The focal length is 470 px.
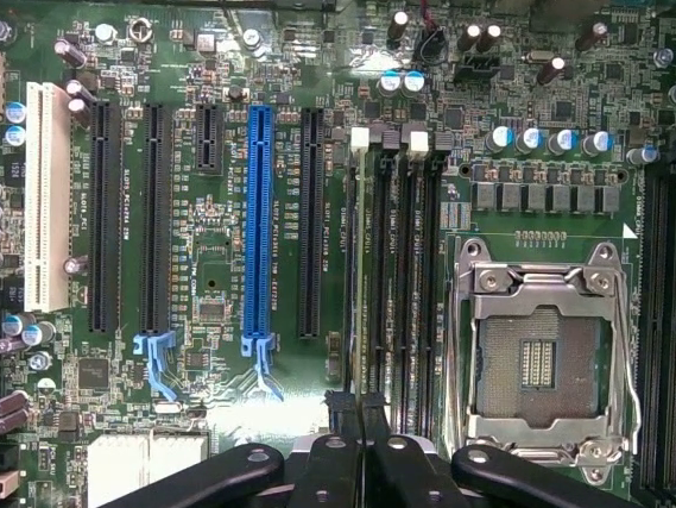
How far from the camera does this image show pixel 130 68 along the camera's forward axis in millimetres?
189

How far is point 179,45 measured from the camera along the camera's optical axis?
0.19 m

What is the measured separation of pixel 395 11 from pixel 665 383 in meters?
0.19

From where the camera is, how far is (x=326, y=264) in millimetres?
192

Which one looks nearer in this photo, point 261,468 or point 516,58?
point 261,468

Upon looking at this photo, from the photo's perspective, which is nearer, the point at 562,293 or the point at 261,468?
the point at 261,468

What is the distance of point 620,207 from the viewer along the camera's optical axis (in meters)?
0.20

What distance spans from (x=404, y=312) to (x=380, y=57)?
0.10m

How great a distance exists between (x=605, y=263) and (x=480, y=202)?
0.06 metres

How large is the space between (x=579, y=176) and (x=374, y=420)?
13.7 cm

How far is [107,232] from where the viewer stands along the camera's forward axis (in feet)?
0.61

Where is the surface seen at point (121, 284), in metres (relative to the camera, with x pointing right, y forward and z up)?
(-0.088, 0.189, -0.013)

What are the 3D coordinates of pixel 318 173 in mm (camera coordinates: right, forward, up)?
(-8, 189, 32)

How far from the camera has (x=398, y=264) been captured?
7.54 inches

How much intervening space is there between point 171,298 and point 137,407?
4.7 centimetres

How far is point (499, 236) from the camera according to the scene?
194 mm

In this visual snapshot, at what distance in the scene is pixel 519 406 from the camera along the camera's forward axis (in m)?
0.19

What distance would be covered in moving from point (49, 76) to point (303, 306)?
0.14 meters

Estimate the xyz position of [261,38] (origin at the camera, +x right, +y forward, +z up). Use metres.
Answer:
(-0.031, 0.191, 0.088)

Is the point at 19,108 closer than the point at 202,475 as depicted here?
No

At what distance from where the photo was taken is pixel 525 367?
0.19 m
